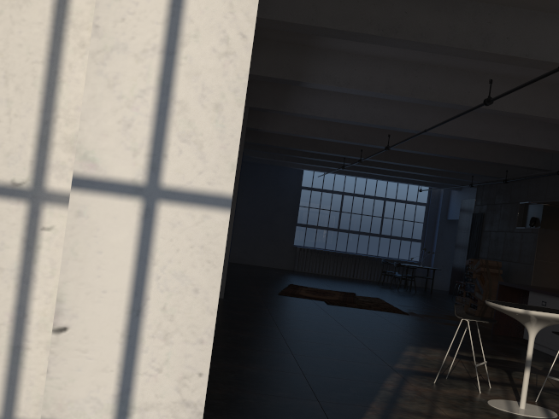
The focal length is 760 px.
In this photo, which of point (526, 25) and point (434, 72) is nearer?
point (526, 25)

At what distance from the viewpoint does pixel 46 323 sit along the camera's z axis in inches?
79.2

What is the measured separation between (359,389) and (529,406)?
1670mm

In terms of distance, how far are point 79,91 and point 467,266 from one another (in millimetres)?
17425

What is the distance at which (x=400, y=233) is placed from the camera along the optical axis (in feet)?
89.1

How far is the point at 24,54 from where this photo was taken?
2019mm

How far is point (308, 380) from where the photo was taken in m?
7.01

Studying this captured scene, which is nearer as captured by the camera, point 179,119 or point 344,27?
point 179,119

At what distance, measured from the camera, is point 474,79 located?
10.9m

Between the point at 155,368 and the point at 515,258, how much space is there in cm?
1660

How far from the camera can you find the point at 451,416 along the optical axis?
626cm

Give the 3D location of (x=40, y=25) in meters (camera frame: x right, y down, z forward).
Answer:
(-0.64, -0.49, 2.02)

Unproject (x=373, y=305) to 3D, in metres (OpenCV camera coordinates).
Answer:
(2.01, 2.06, 16.25)

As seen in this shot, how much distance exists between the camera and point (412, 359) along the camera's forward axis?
9.18 metres

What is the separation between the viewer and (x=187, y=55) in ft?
6.30

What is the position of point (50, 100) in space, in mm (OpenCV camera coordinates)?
(-613, -291, 2022)

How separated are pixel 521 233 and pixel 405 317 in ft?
14.7

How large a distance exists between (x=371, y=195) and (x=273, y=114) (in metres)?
11.2

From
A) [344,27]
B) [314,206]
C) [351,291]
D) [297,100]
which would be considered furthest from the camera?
[314,206]

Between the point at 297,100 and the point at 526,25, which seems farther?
the point at 297,100

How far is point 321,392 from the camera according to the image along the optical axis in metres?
6.55

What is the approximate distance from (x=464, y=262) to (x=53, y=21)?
75.7ft

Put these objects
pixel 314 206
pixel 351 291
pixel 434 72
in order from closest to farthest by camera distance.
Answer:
1. pixel 434 72
2. pixel 351 291
3. pixel 314 206
